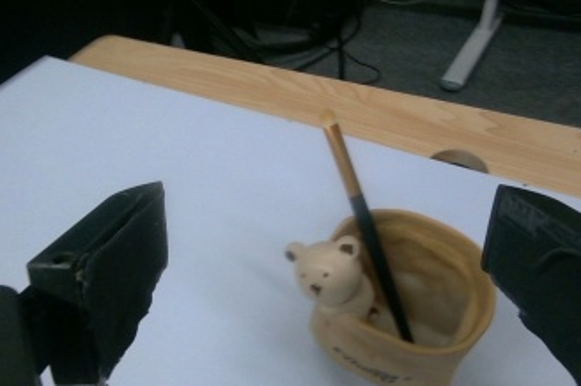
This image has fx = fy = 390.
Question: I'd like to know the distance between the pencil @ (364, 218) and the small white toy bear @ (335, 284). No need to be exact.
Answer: 0.05 meters

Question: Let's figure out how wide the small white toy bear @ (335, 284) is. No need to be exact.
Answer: 0.03 meters

